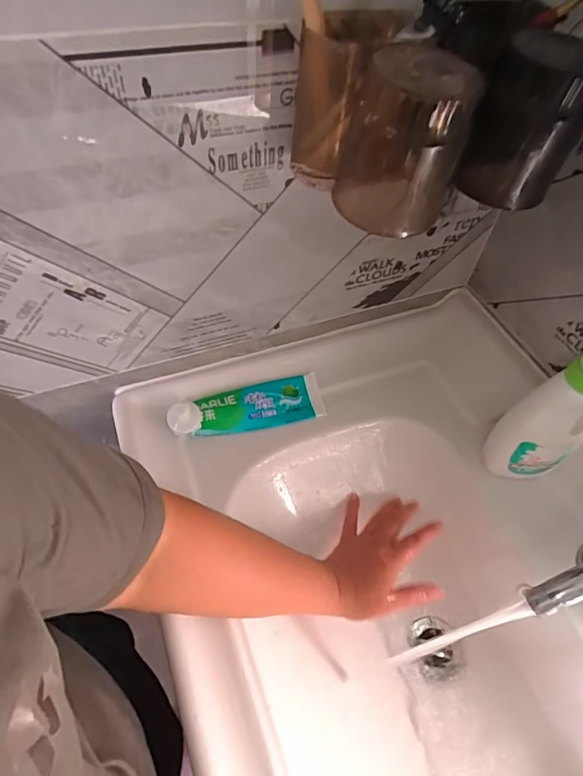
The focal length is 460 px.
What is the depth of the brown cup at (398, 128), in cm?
30.7
